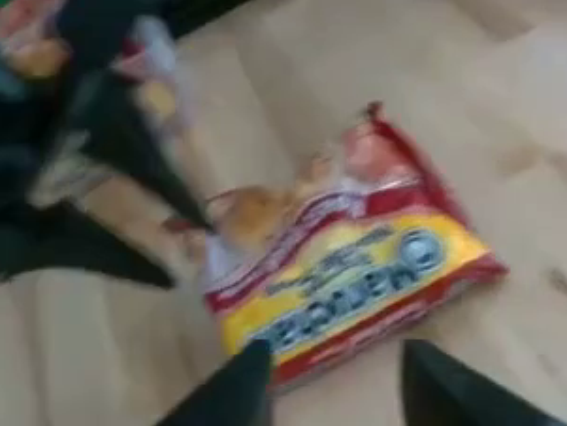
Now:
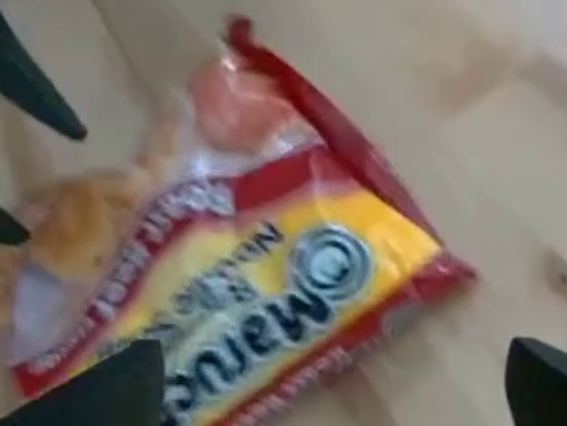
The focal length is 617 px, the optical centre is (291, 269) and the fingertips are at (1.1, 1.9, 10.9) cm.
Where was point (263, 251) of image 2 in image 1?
[381, 238]
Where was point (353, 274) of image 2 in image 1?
[435, 257]
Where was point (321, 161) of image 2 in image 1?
[420, 193]
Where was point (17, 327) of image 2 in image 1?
[211, 271]
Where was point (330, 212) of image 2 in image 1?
[424, 222]
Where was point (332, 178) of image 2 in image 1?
[426, 204]
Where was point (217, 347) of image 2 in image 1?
[347, 288]
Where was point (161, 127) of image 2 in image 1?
[319, 160]
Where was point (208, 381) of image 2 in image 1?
[337, 308]
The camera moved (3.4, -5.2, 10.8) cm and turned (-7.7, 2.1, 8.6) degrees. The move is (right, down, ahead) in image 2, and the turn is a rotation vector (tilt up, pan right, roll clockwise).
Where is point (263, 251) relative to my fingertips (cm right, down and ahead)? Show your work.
In image 1: (381, 238)
Lens distortion: small
Corrected for the turn = (381, 238) rotated by (7.7, -2.1, -8.6) degrees = (347, 143)
Shift in y = 143 − 251 = -108 px
Pixels from centre = 143 − 269 = -126 px
Depth = (focal length × move down − pixels from centre × move ahead) / shift = (617 × (-5.2) − (-126) × 10.8) / (-108) = (-3208.4 − (-1360.8)) / (-108) = -1847.6 / (-108) = 17.1 cm
Right of the camera = (x − centre x) × depth / focal length = (263 − 291) × 17.1 / 617 = -0.8 cm
Down from the camera = (y − centre y) × depth / focal length = (251 − 269) × 17.1 / 617 = -0.5 cm
Offset = (right, down, depth) − fingertips = (-0.8, -0.5, 17.1) − (1.1, 1.9, 10.9) = (-1.9, -2.4, 6.2) cm
Between the fingers? no
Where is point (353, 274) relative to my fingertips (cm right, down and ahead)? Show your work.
In image 1: (435, 257)
Lens distortion: small
Corrected for the turn = (435, 257) rotated by (7.7, -2.1, -8.6) degrees = (404, 154)
Shift in y = 154 − 274 = -120 px
Pixels from centre = 154 − 269 = -115 px
Depth = (focal length × move down − pixels from centre × move ahead) / shift = (617 × (-5.2) − (-115) × 10.8) / (-120) = (-3208.4 − (-1242)) / (-120) = -1966.4 / (-120) = 16.4 cm
Right of the camera = (x − centre x) × depth / focal length = (353 − 291) × 16.4 / 617 = 1.6 cm
Down from the camera = (y − centre y) × depth / focal length = (274 − 269) × 16.4 / 617 = 0.1 cm
Offset = (right, down, depth) − fingertips = (1.6, 0.1, 16.4) − (1.1, 1.9, 10.9) = (0.5, -1.8, 5.5) cm
Between the fingers? no
